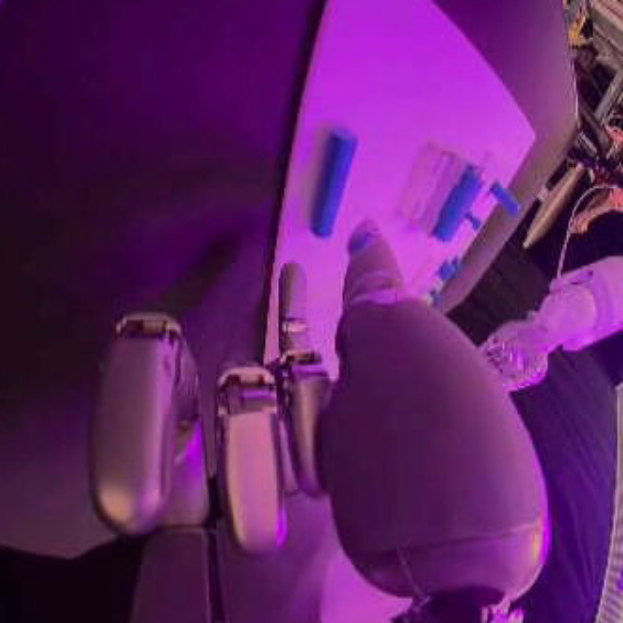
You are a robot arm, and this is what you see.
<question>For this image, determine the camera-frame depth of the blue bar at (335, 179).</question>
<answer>4.8 inches.</answer>
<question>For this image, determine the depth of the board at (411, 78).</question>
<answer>4.6 inches.</answer>
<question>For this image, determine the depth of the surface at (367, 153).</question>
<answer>5.6 inches.</answer>
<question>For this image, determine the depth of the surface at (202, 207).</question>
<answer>4.4 inches.</answer>
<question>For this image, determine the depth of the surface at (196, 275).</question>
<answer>5.2 inches.</answer>
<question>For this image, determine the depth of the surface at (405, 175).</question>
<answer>6.8 inches.</answer>
